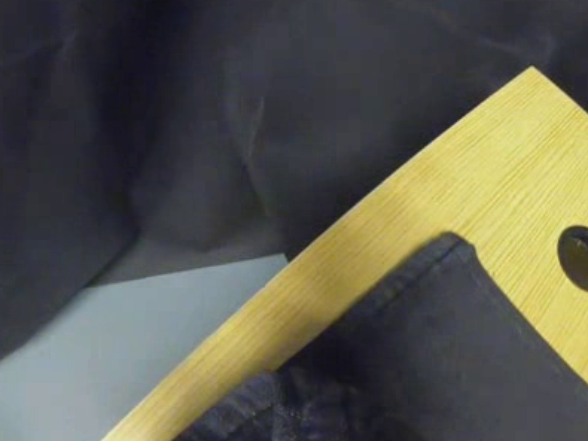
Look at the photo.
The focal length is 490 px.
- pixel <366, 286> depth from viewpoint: 27.6 centimeters
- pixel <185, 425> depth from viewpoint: 22.5 centimeters
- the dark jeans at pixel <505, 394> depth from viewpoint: 25.0 centimeters
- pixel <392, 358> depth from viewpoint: 25.4 centimeters
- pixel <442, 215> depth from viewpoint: 30.8 centimeters
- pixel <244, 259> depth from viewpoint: 108.3 centimeters
